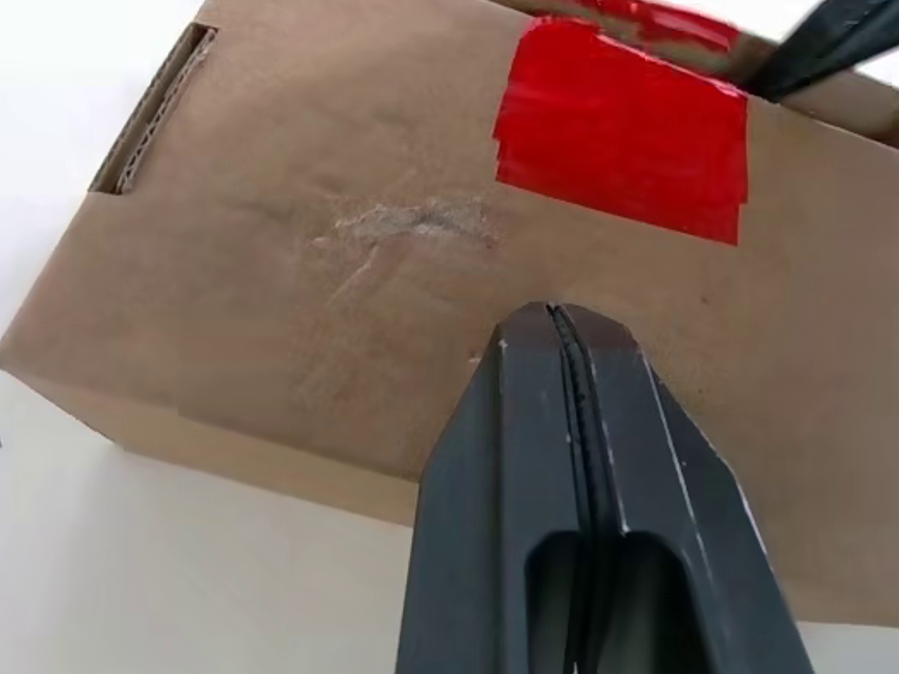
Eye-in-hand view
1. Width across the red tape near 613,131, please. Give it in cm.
4.4 cm.
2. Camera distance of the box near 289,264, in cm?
9.4 cm.
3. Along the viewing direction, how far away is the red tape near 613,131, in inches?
4.5 in.
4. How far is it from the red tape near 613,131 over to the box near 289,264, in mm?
58 mm.
